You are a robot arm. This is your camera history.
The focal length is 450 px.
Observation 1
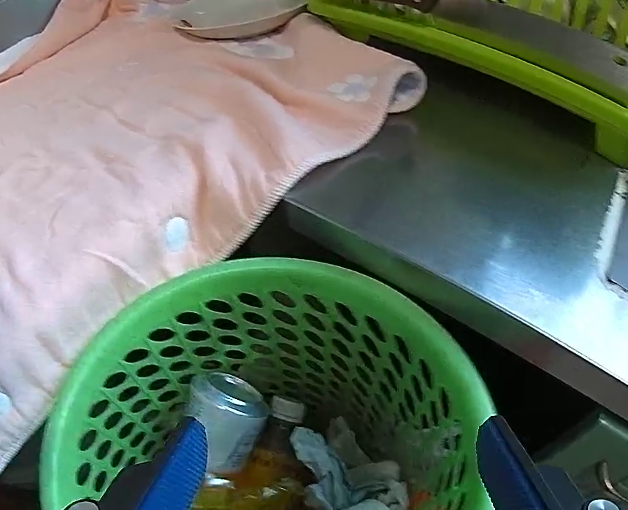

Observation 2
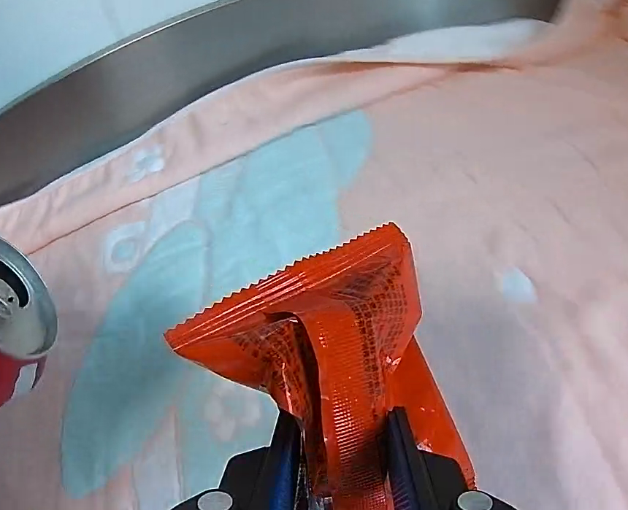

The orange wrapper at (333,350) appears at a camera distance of 10.3 cm.
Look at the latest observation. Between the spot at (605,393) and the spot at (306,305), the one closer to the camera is the spot at (306,305).
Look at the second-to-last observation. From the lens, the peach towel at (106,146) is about 34.5 cm away.
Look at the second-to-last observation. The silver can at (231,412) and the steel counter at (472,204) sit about 22.4 cm from each other.
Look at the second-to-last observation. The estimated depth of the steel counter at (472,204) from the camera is 29.9 cm.
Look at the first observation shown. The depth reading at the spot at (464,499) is 21.3 cm.
